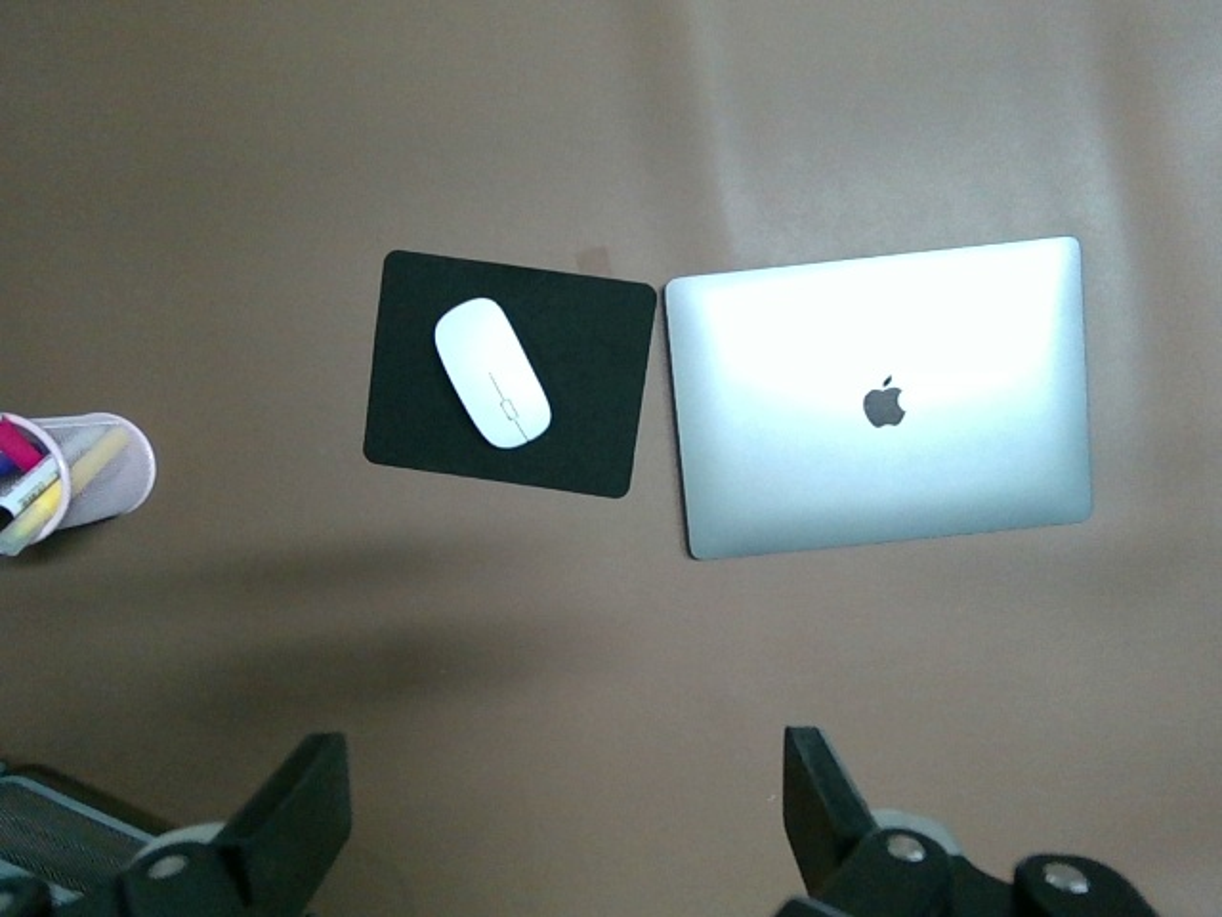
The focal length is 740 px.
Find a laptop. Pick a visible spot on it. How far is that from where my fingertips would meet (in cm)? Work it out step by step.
Where the fingertips would meet: at (570, 746), depth ≈ 16.4 cm
Laptop: at (898, 396), depth ≈ 54.6 cm
Forward = object depth - fingertip depth = 54.6 - 16.4 = 38.2 cm
Right of the fingertips ≈ 21.9 cm
Down from the fingertips ≈ -11.4 cm
Total distance = √(forward² + right² + down²) = √(38.2² + 21.9² + (-11.4)²) = 45.5 cm
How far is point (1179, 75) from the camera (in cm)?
52.3
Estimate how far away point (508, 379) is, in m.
0.536
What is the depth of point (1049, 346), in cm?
54.0
